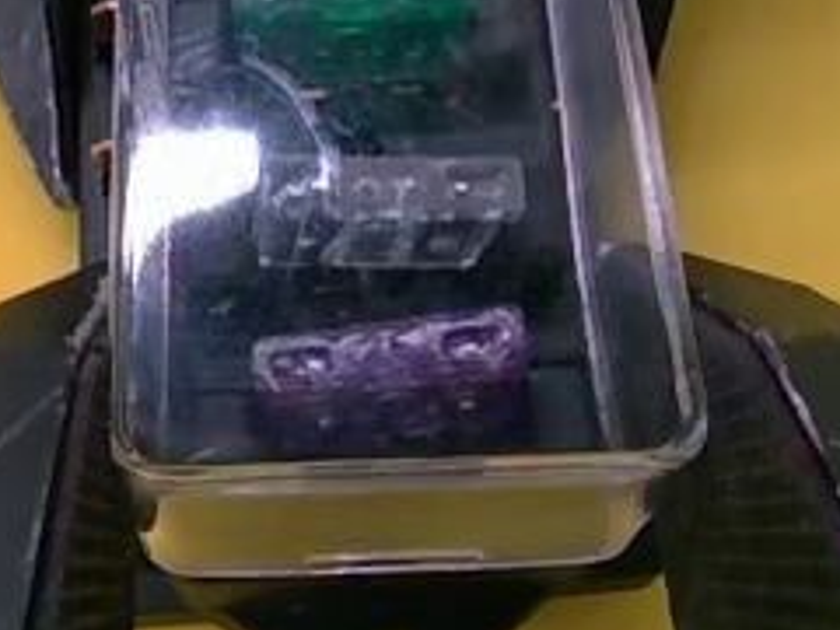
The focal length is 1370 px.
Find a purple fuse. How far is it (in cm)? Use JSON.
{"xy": [411, 386], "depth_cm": 9.1}
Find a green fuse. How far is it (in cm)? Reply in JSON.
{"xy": [316, 19], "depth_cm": 10.6}
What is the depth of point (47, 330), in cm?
8.2
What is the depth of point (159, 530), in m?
0.086
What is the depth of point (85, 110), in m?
0.140
